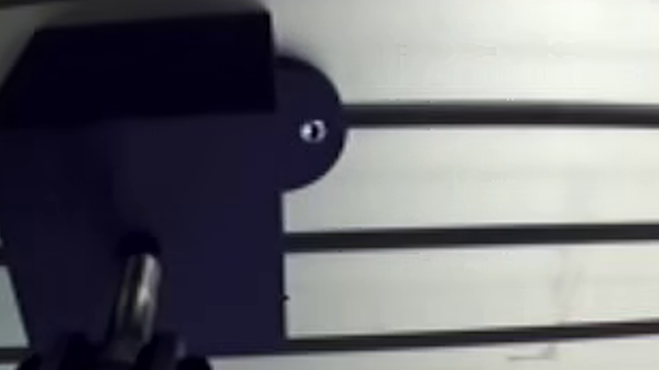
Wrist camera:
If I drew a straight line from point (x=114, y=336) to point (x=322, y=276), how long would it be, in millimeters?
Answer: 137
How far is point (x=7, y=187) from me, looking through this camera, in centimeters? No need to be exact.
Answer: 19
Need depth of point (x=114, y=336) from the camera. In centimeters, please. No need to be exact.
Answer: 17
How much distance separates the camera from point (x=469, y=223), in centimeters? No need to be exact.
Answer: 30
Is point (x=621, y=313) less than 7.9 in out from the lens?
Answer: no
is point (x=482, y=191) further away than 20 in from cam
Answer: no
